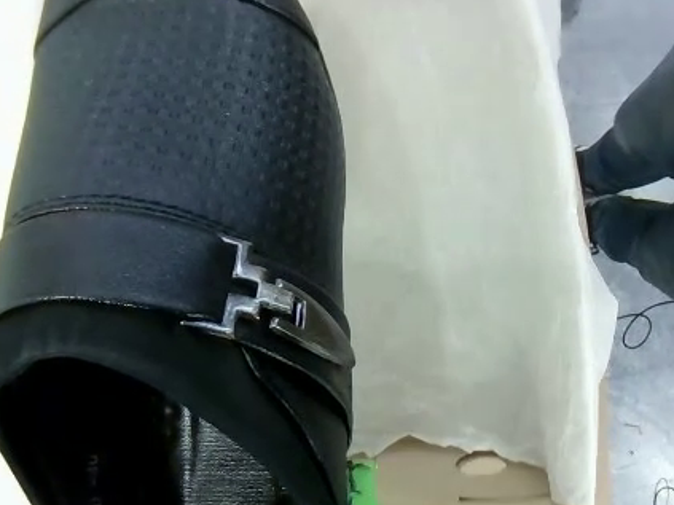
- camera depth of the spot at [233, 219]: 11.1 cm
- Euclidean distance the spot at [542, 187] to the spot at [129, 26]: 15.6 cm
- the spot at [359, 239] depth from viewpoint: 33.0 cm
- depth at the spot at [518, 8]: 20.1 cm
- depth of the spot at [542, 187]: 21.0 cm
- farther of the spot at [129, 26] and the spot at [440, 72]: the spot at [440, 72]
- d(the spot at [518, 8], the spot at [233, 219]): 15.3 cm
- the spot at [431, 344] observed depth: 32.6 cm
